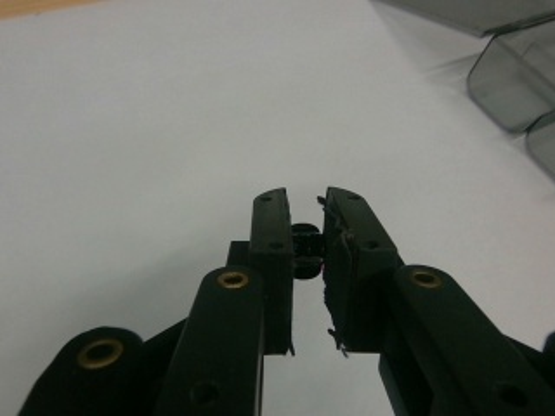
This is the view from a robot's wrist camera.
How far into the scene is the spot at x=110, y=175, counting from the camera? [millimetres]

Around 216mm

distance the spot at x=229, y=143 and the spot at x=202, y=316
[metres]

Around 0.187m

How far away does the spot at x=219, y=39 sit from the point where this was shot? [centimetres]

Around 28.8cm

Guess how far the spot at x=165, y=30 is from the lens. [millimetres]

Around 286mm

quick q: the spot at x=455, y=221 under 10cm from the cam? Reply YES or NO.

NO

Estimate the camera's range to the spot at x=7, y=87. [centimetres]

Around 23.9cm

